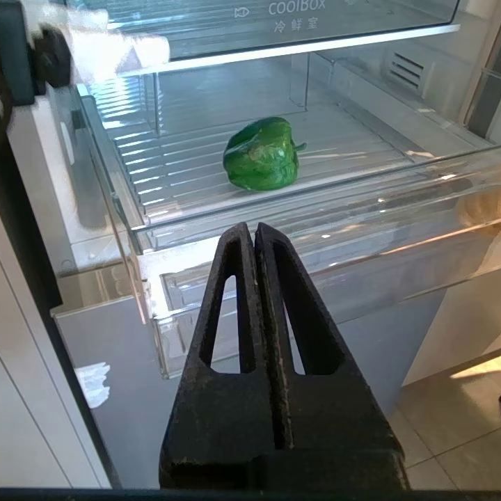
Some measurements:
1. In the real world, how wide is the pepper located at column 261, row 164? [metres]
0.083 m
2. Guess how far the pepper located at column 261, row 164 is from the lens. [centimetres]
50.9 cm
